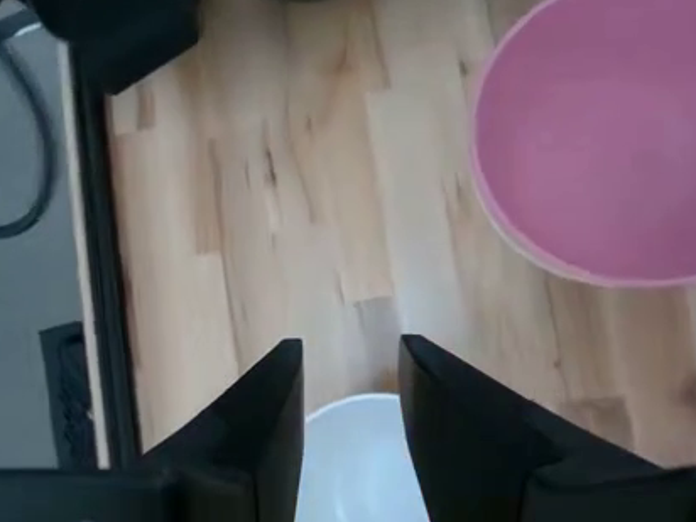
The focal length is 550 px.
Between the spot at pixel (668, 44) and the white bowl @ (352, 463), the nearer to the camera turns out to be the spot at pixel (668, 44).
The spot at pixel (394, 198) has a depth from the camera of 0.399 m.
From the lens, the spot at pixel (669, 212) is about 0.300 m away.
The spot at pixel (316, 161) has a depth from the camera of 0.416 m.
